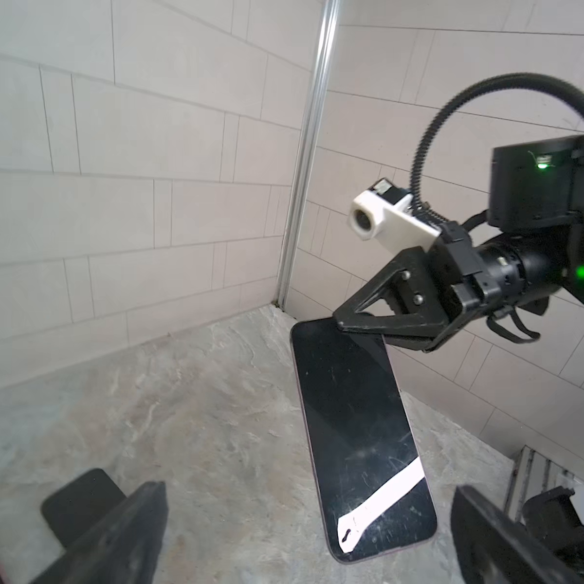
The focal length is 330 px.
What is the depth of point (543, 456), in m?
0.675
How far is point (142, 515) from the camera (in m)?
0.076
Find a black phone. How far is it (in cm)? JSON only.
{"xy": [377, 505], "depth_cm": 19.8}
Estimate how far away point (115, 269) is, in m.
0.632
